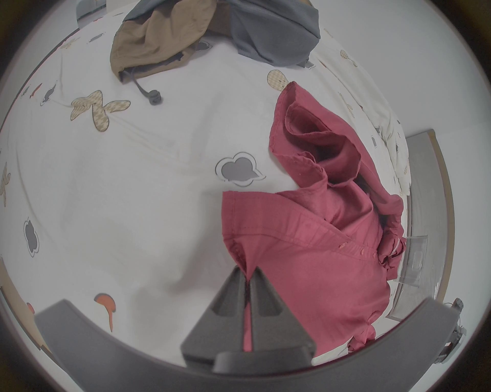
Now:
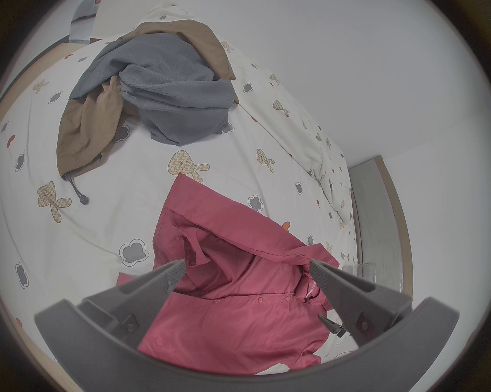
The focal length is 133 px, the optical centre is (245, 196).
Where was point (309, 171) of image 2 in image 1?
[377, 128]
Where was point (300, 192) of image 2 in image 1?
[375, 146]
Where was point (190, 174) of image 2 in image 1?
hidden
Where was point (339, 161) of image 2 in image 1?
[397, 126]
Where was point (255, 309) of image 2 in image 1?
[356, 263]
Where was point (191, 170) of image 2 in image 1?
hidden
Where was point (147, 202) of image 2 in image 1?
[253, 109]
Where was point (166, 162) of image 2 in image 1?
[264, 76]
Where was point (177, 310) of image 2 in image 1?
[299, 261]
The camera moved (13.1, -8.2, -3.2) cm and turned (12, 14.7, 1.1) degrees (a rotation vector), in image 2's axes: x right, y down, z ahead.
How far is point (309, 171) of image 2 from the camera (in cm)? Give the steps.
Same point in image 1: (377, 128)
Lens distortion: too large to triangulate
Estimated depth ≈ 56.8 cm
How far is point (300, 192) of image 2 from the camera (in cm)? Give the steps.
Same point in image 1: (375, 146)
Lens distortion: too large to triangulate
Estimated depth ≈ 47.3 cm
